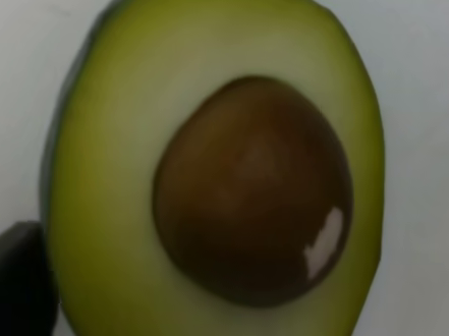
The avocado @ (213, 167) sits 4 cm from the gripper's fingertips.
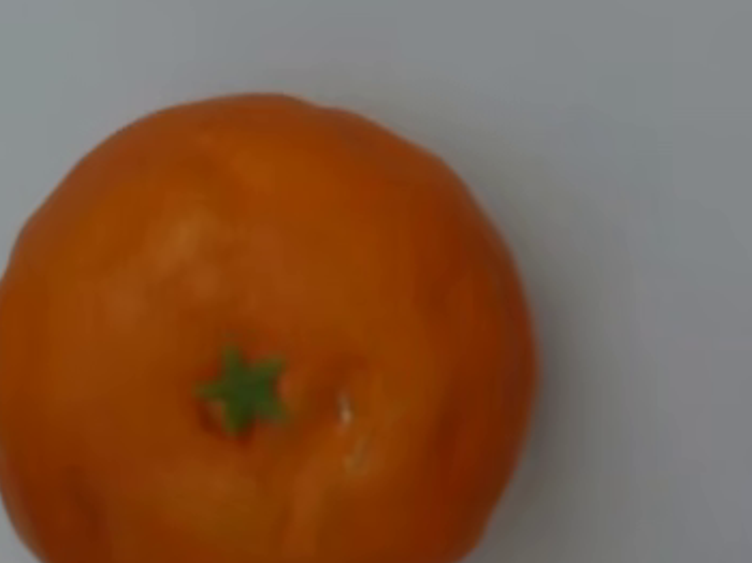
The orange @ (256, 364) sits 3 cm from the gripper's fingertips.
